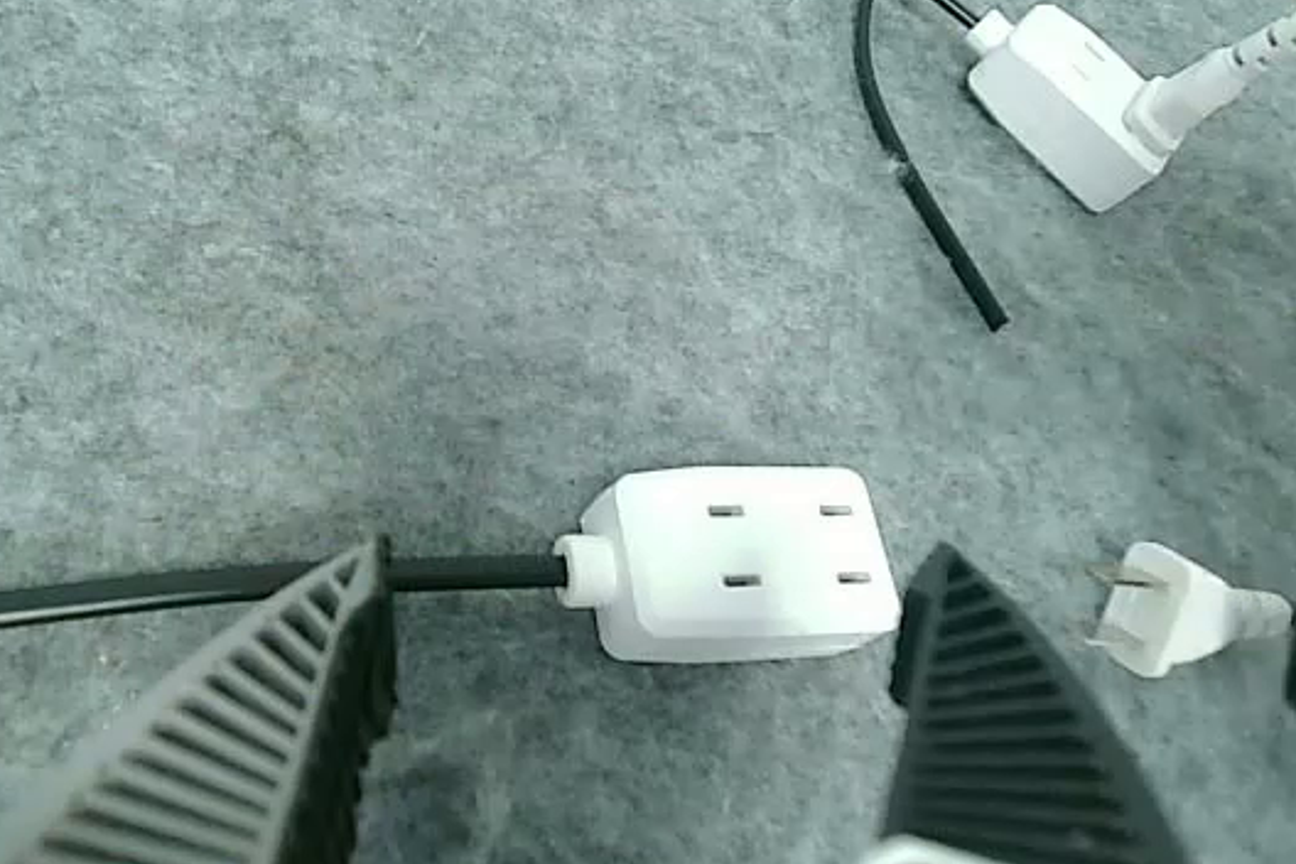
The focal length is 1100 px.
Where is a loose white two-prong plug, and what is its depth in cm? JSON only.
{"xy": [1159, 614], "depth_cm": 21.5}
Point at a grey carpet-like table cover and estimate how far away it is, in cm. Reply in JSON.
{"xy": [224, 155], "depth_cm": 20.7}
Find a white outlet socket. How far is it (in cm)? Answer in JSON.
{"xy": [737, 563], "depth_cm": 17.8}
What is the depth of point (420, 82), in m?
0.232
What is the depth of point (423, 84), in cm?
23.2
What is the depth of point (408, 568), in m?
0.177
